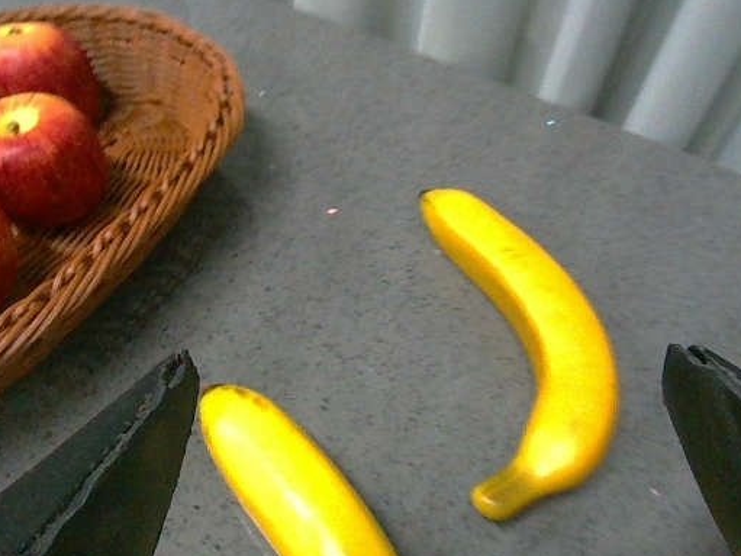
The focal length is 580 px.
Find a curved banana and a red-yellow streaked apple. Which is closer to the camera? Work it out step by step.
Curved banana: at (302, 503), depth ~ 21.3 cm
Red-yellow streaked apple: at (22, 55), depth ~ 34.1 cm
Compare the depths: 21.3 < 34.1
Closer: curved banana
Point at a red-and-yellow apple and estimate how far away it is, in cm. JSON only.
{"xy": [28, 147], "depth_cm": 29.5}
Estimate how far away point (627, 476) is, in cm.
26.2
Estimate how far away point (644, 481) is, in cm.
26.1
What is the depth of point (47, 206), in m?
0.310
